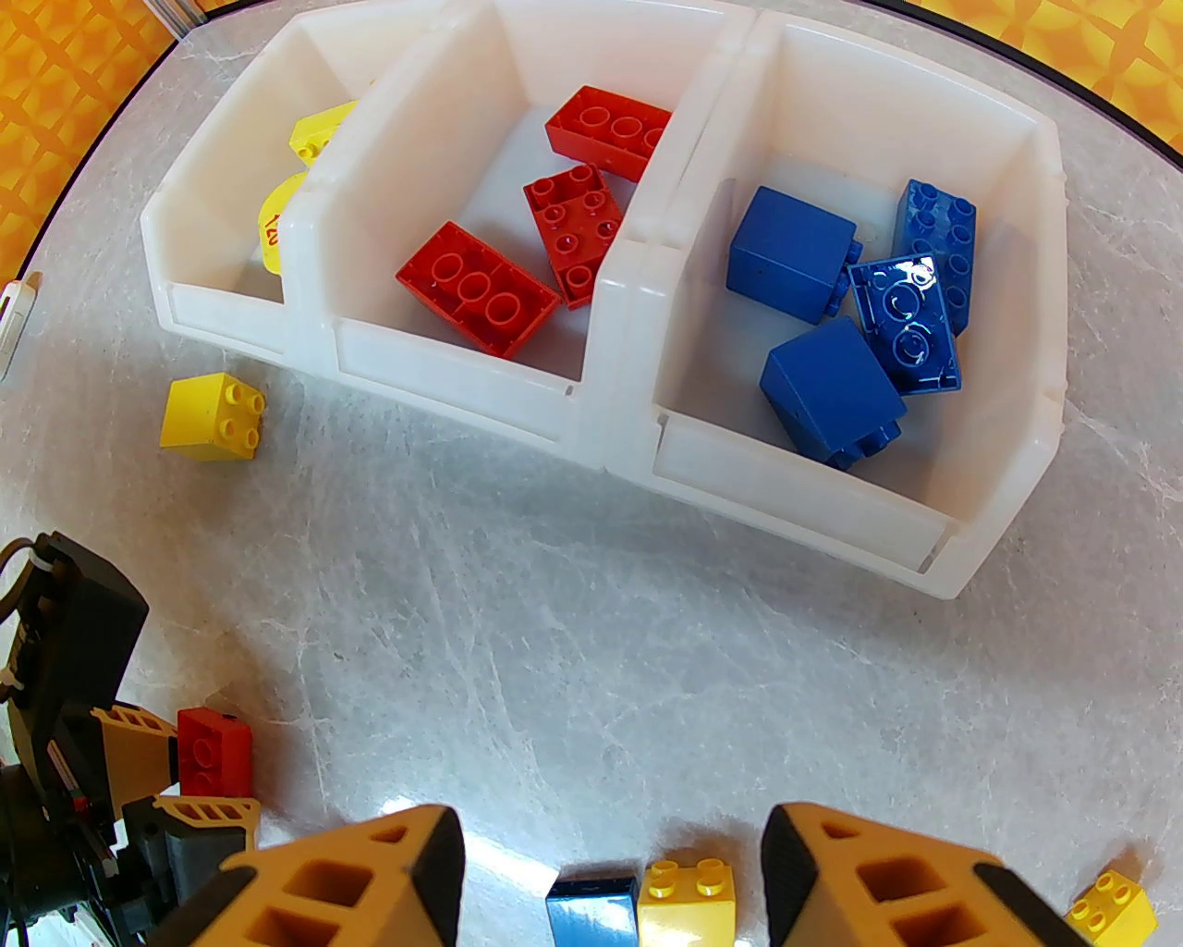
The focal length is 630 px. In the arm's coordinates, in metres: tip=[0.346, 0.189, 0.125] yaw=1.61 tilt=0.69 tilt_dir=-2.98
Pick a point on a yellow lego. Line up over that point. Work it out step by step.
Yellow lego: pixel (211, 415)
Where the gripper would land: (640, 721)
Error right in the picture ≈ -0.176 m
Error up in the picture ≈ 0.116 m
Picture right, in the arm's axes = (cos(yaw), sin(yaw)) = (cos(1.61), sin(1.61)) = (-0.039, 0.999)
Picture up, in the arm's axes = (-sin(yaw), cos(yaw)) = (-0.999, -0.039)
Move = error right × picture right + error up × picture up = -0.176 × (-0.039, 0.999) + 0.116 × (-0.999, -0.039) = (-0.109, -0.180) m
Target = tip + move = (0.346, 0.189) + (-0.109, -0.180) = (0.237, 0.009) m
Distance to move = √((-0.109)² + (-0.180)²) = 0.210 m
Lined up before the move (within 0.02 m)? 0.210 ≥ 0.02, so no
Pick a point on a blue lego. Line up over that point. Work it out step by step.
Blue lego: pixel (790, 248)
Where the gripper would land: (640, 721)
Error right in the picture ≈ 0.058 m
Error up in the picture ≈ 0.155 m
Picture right, in the arm's axes = (cos(yaw), sin(yaw)) = (cos(1.61), sin(1.61)) = (-0.039, 0.999)
Picture up, in the arm's axes = (-sin(yaw), cos(yaw)) = (-0.999, -0.039)
Move = error right × picture right + error up × picture up = 0.058 × (-0.039, 0.999) + 0.155 × (-0.999, -0.039) = (-0.157, 0.052) m
Target = tip + move = (0.346, 0.189) + (-0.157, 0.052) = (0.189, 0.241) m
Distance to move = √((-0.157)² + 0.052²) = 0.165 m
Lined up before the move (within 0.02 m)? 0.165 ≥ 0.02, so no
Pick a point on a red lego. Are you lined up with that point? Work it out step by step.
Red lego: pixel (457, 274)
Where the gripper would land: (640, 721)
Error right in the picture ≈ -0.063 m
Error up in the picture ≈ 0.162 m
Picture right, in the arm's axes = (cos(yaw), sin(yaw)) = (cos(1.61), sin(1.61)) = (-0.039, 0.999)
Picture up, in the arm's axes = (-sin(yaw), cos(yaw)) = (-0.999, -0.039)
Move = error right × picture right + error up × picture up = -0.063 × (-0.039, 0.999) + 0.162 × (-0.999, -0.039) = (-0.159, -0.069) m
Target = tip + move = (0.346, 0.189) + (-0.159, -0.069) = (0.187, 0.120) m
Distance to move = √((-0.159)² + (-0.069)²) = 0.173 m
Lined up (within 0.02 m)? 0.173 ≥ 0.02, so no
